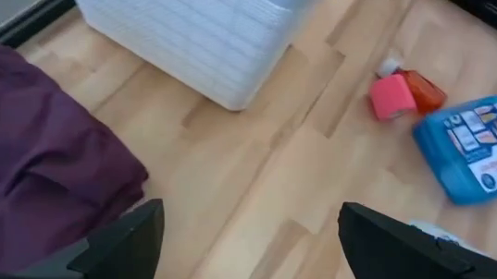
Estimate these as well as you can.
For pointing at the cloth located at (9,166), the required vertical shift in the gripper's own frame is down.
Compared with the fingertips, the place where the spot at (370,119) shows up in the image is higher.
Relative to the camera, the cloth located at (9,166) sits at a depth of 285 millimetres.
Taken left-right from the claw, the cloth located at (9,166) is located 217 millimetres left.
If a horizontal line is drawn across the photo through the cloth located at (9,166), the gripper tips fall below it.
